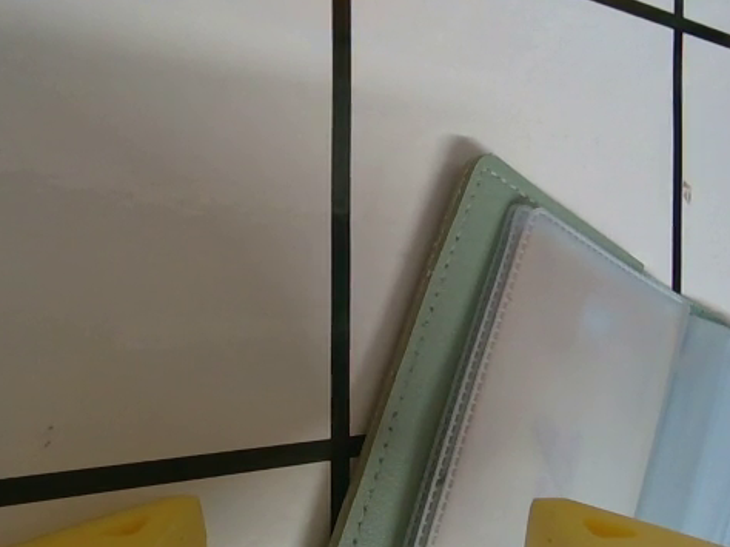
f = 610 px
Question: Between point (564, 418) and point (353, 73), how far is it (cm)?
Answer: 8.1

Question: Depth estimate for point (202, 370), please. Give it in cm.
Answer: 9.9

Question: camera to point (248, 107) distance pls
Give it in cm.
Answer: 10.4

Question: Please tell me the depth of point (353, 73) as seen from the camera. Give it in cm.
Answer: 11.4

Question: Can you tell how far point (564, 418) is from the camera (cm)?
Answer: 12.7

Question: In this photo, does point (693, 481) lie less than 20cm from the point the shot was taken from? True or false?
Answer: True

